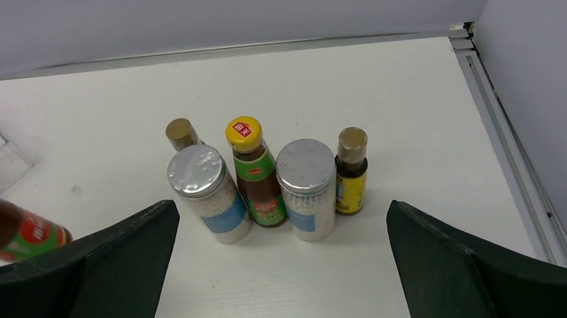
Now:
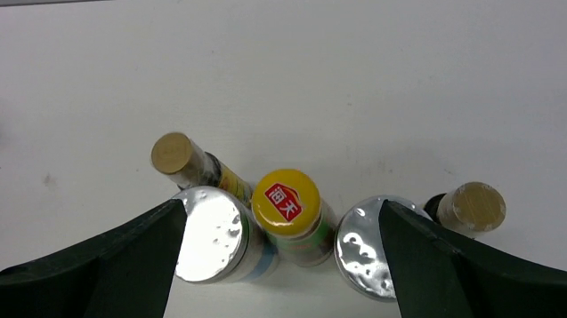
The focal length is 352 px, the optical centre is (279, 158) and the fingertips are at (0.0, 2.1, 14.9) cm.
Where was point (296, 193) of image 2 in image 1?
[249, 125]
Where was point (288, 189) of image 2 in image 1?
[244, 123]
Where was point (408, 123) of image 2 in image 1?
[337, 131]
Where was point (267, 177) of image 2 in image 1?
[233, 120]
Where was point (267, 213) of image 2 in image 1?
[233, 136]
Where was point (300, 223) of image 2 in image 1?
[250, 140]
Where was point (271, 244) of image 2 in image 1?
[241, 197]
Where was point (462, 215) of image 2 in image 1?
[344, 142]
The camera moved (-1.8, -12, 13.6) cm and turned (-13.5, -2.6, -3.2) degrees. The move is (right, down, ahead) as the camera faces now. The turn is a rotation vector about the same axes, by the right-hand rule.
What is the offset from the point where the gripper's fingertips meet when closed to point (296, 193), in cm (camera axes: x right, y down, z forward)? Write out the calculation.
In image 1: (249, 125)
Lens distortion: small
Without the rotation = (249, 125) rotated by (13.5, 2.6, 3.2) degrees = (268, 37)
Disparity in y = 37 - 193 = -156 px
Pixels from centre = 37 - 158 = -121 px
Depth = (focal length · move down - pixels from centre · move ahead) / disparity = (352 · (-12) - (-121) · 13.6) / (-156) = (-4224 - (-1645.6)) / (-156) = -2578.4 / (-156) = 16.5 cm
Right of the camera = (x - centre x) · depth / focal length = (296 - 279) · 16.5 / 352 = 0.8 cm
Down from the camera = (y - centre y) · depth / focal length = (193 - 158) · 16.5 / 352 = 1.6 cm
Offset = (right, down, depth) - fingertips = (0.8, 1.6, 16.5) - (0.0, 2.1, 14.9) = (0.8, -0.5, 1.6) cm
Between the fingers? maybe
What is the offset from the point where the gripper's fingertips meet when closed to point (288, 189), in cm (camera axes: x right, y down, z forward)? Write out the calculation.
In image 1: (244, 123)
Lens distortion: small
Without the rotation = (244, 123) rotated by (13.5, 2.6, 3.2) degrees = (263, 34)
Disparity in y = 34 - 189 = -155 px
Pixels from centre = 34 - 158 = -124 px
Depth = (focal length · move down - pixels from centre · move ahead) / disparity = (352 · (-12) - (-124) · 13.6) / (-155) = (-4224 - (-1686.4)) / (-155) = -2537.6 / (-155) = 16.4 cm
Right of the camera = (x - centre x) · depth / focal length = (288 - 279) · 16.4 / 352 = 0.4 cm
Down from the camera = (y - centre y) · depth / focal length = (189 - 158) · 16.4 / 352 = 1.4 cm
Offset = (right, down, depth) - fingertips = (0.4, 1.4, 16.4) - (0.0, 2.1, 14.9) = (0.4, -0.7, 1.5) cm
Between the fingers? maybe
